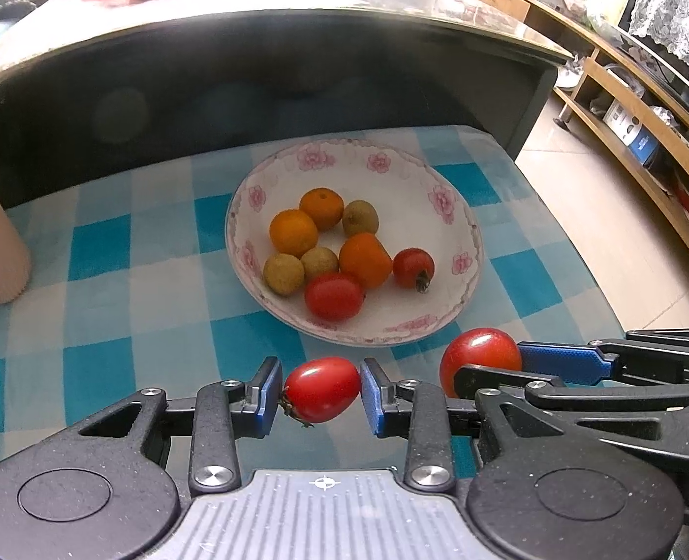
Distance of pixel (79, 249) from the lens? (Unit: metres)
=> roughly 0.242 m
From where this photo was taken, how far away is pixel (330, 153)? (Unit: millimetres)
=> roughly 300 mm
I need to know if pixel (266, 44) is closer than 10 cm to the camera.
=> no
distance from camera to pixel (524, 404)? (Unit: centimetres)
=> roughly 8.9 cm
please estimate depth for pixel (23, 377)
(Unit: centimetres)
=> roughly 17.8 cm
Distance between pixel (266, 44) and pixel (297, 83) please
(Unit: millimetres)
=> roughly 50 mm
